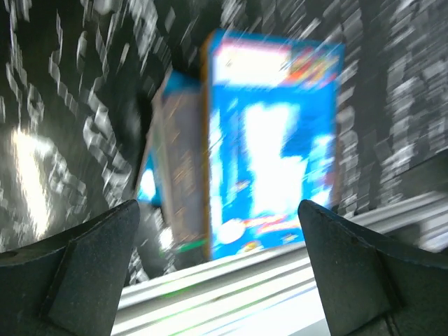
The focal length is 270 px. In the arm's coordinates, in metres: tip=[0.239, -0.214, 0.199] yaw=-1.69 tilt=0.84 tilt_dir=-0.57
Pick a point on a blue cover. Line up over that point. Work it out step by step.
Blue cover: pixel (273, 85)
Where the gripper would land: (168, 176)
Offset right in the image ≈ 0.091 m
Offset up in the image ≈ 0.084 m
Image right, in the arm's axes = (cos(yaw), sin(yaw)) = (cos(-1.69), sin(-1.69)) = (-0.119, -0.993)
Image up, in the arm's axes = (-sin(yaw), cos(yaw)) = (0.993, -0.119)
Move = offset right × image right + offset up × image up = 0.091 × (-0.119, -0.993) + 0.084 × (0.993, -0.119) = (0.073, -0.100) m
Target = tip + move = (0.239, -0.214) + (0.073, -0.100) = (0.312, -0.314) m
Distance to move = √(0.073² + (-0.100)²) = 0.124 m
Lined up to begin with (within 0.02 m)? 0.124 ≥ 0.02, so no
